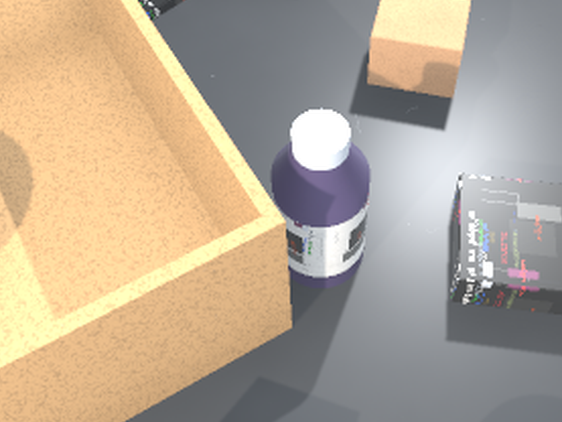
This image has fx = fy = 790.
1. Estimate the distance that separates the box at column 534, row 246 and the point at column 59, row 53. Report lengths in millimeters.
370
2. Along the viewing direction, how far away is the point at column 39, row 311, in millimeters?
486
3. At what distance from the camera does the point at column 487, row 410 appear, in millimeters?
448
